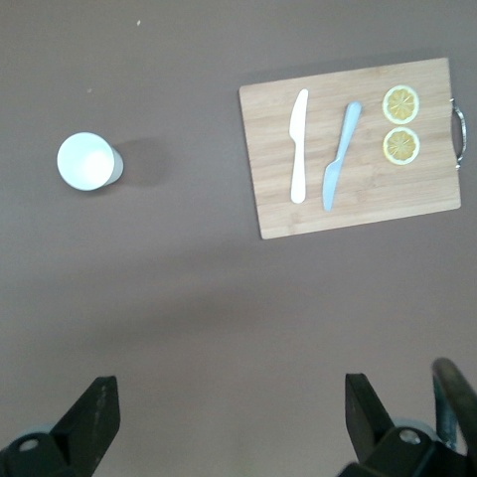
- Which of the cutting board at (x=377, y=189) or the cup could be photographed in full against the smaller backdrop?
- The cup.
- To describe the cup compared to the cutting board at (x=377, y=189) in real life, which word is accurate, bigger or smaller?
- Smaller.
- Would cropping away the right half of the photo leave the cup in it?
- Yes.
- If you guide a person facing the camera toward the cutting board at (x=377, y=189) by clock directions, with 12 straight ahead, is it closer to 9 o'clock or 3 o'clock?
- 9 o'clock.
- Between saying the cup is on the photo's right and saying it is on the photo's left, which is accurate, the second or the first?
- The second.
